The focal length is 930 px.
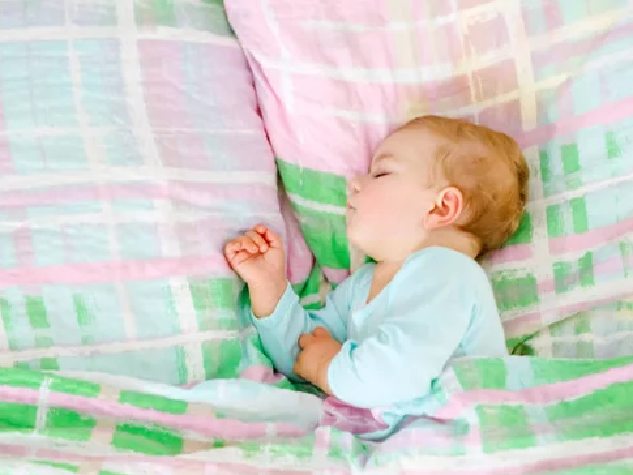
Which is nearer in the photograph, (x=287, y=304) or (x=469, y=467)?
(x=469, y=467)

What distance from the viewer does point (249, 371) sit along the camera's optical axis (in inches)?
49.3

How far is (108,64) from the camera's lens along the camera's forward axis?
1291 millimetres

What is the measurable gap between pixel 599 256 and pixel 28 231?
78 centimetres

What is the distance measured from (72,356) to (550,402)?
594 mm

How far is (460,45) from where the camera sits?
139cm

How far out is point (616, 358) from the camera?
3.83 feet

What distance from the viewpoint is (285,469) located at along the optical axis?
1.08m

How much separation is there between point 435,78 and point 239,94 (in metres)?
0.29

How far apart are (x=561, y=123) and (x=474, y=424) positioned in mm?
503

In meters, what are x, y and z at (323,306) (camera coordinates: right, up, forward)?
(0.01, -0.10, 1.42)

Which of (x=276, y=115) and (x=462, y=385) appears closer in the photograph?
(x=462, y=385)

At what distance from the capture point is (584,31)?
1370 millimetres

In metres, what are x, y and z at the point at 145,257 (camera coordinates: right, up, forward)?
(-0.22, -0.03, 1.22)

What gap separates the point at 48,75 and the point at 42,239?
234 millimetres

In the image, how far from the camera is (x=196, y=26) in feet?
4.48

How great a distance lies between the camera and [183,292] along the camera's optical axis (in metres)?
1.23

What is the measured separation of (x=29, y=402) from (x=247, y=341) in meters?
0.32

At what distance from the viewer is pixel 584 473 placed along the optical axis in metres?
1.04

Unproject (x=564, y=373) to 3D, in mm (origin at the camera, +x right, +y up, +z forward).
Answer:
(305, -168, 1150)

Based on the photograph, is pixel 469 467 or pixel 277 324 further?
pixel 277 324
